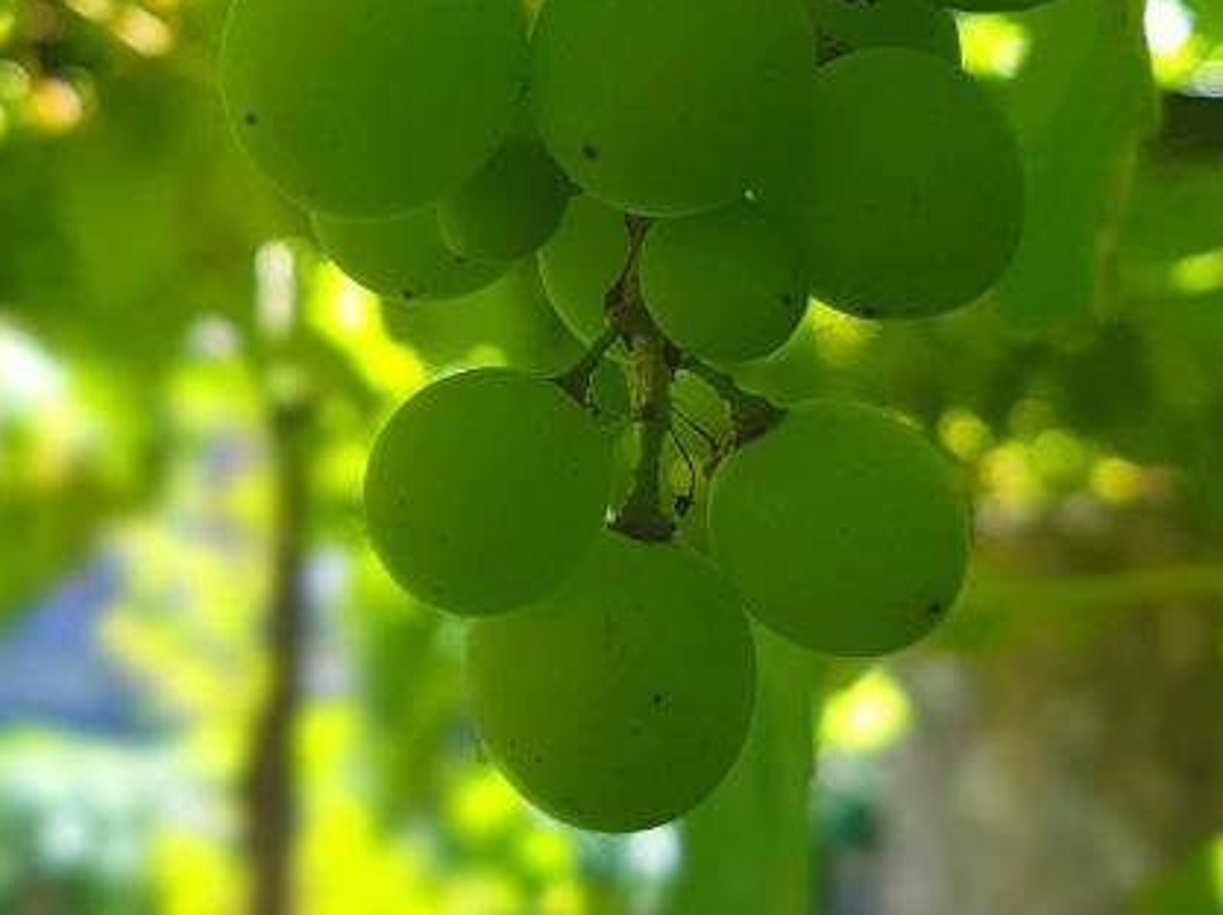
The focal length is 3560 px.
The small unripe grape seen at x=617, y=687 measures 16 millimetres across.
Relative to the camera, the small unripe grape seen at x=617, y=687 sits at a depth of 195 millimetres.
